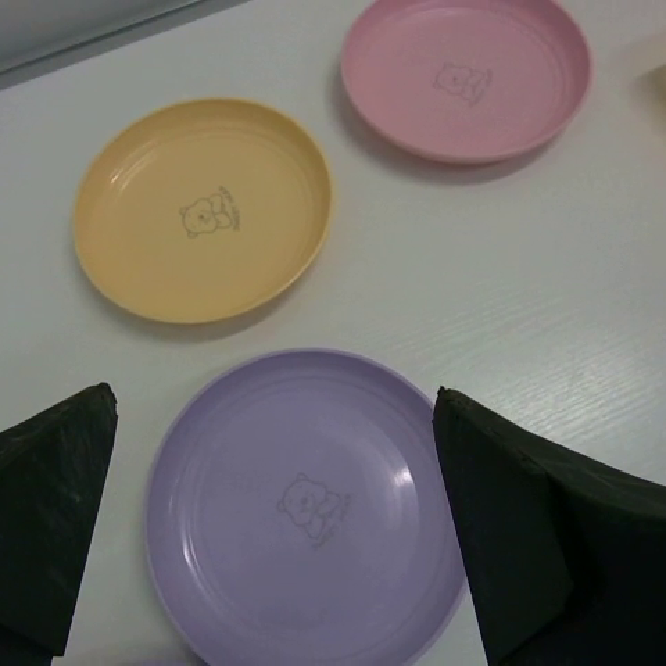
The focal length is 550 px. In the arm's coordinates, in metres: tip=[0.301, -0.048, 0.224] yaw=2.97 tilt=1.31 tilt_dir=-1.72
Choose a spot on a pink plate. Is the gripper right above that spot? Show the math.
Pink plate: at (464, 77)
Where the gripper would land: (326, 505)
Gap right in the picture: about 0.128 m
Gap up in the picture: about 0.341 m
Picture right, in the arm's axes = (cos(yaw), sin(yaw)) = (cos(2.97), sin(2.97)) = (-0.985, 0.171)
Picture up, in the arm's axes = (-sin(yaw), cos(yaw)) = (-0.171, -0.985)
Move = gap right * picture right + gap up * picture up = 0.128 * (-0.985, 0.171) + 0.341 * (-0.171, -0.985) = (-0.184, -0.314) m
Goal = tip + move = (0.301, -0.048) + (-0.184, -0.314) = (0.117, -0.362) m
Distance to move = sqrt((-0.184)^2 + (-0.314)^2) = 0.364 m
Lined up (within 0.02 m)? 0.364 >= 0.02, so no
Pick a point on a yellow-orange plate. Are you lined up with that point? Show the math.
Yellow-orange plate: at (203, 208)
Where the gripper would land: (326, 505)
Gap right in the picture: about -0.089 m
Gap up in the picture: about 0.224 m
Picture right, in the arm's axes = (cos(yaw), sin(yaw)) = (cos(2.97), sin(2.97)) = (-0.985, 0.171)
Picture up, in the arm's axes = (-sin(yaw), cos(yaw)) = (-0.171, -0.985)
Move = gap right * picture right + gap up * picture up = -0.089 * (-0.985, 0.171) + 0.224 * (-0.171, -0.985) = (0.049, -0.236) m
Goal = tip + move = (0.301, -0.048) + (0.049, -0.236) = (0.350, -0.284) m
Distance to move = sqrt(0.049^2 + (-0.236)^2) = 0.241 m
Lined up (within 0.02 m)? 0.241 >= 0.02, so no
